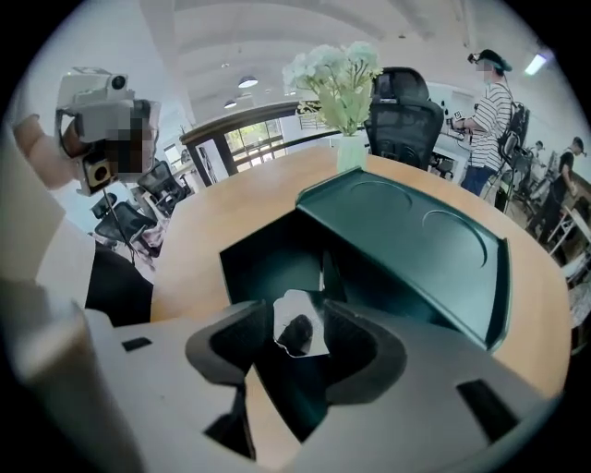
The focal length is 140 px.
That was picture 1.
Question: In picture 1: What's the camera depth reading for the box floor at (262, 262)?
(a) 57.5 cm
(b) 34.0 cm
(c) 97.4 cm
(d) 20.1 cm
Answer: (d)

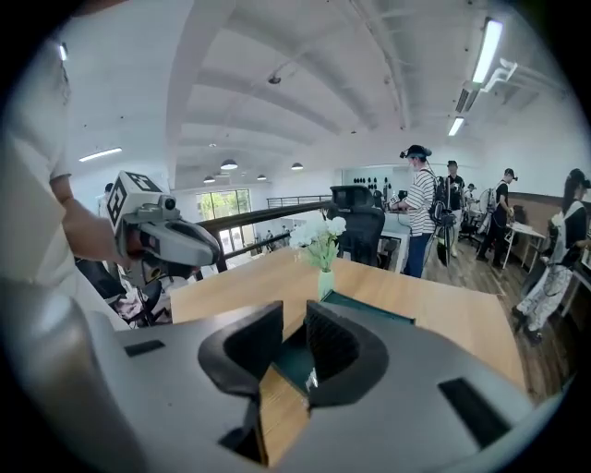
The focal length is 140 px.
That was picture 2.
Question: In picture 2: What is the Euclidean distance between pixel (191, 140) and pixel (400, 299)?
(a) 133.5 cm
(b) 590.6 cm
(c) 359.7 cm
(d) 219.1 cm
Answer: (b)

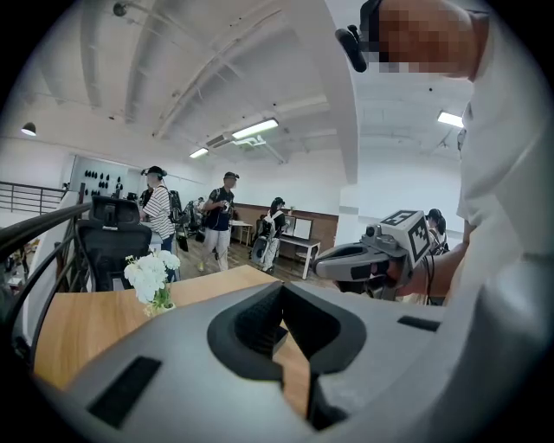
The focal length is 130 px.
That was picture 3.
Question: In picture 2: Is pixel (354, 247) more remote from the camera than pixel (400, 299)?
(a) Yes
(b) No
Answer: (a)

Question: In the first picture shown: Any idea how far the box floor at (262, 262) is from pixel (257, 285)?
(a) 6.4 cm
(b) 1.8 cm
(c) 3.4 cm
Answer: (c)

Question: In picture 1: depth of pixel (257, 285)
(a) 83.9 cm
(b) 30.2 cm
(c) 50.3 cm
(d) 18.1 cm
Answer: (d)

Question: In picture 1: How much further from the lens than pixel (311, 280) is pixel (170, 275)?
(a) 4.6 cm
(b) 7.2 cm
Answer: (a)

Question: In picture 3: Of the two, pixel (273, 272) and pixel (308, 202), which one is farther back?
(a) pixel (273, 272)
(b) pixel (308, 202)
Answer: (b)

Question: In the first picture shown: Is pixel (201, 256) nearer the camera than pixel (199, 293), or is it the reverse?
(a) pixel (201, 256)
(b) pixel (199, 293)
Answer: (b)

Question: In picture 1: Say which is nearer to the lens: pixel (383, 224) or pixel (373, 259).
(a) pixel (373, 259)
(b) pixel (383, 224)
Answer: (a)

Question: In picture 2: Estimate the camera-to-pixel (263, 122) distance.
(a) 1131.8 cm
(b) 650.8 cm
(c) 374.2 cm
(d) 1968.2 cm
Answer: (c)

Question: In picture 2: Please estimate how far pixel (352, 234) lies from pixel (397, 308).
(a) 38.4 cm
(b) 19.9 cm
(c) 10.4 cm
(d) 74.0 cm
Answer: (d)

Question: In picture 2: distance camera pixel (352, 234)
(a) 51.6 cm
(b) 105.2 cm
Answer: (b)

